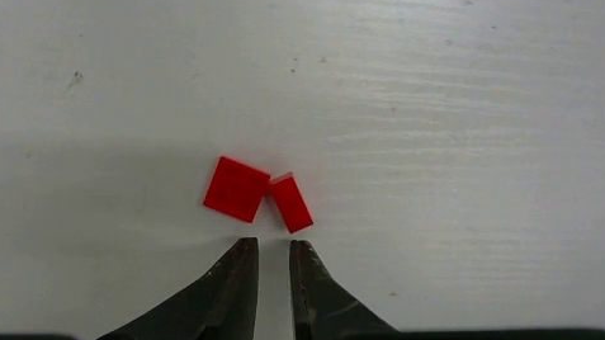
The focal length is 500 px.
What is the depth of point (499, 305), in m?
0.164
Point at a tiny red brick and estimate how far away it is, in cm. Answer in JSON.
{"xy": [284, 189], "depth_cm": 14.6}
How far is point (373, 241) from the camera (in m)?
0.157
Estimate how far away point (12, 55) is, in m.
0.140
